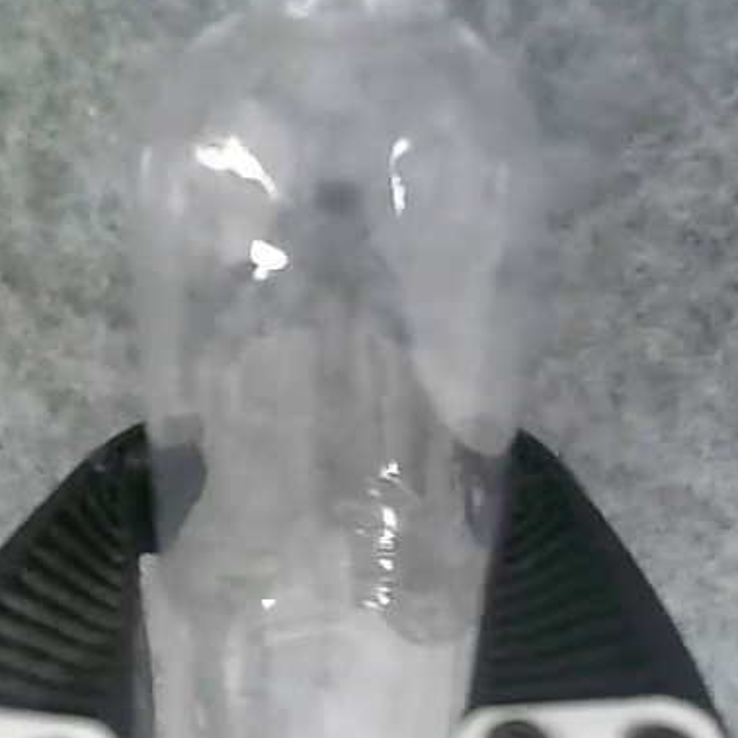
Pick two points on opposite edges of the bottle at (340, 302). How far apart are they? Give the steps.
Physical span ≈ 5.2 cm
Opposite edges: (137, 302), (535, 302)
Apparent span = 535 - 137 = 398 px
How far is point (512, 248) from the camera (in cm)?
10.9
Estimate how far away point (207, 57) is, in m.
0.10
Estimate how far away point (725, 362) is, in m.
0.12
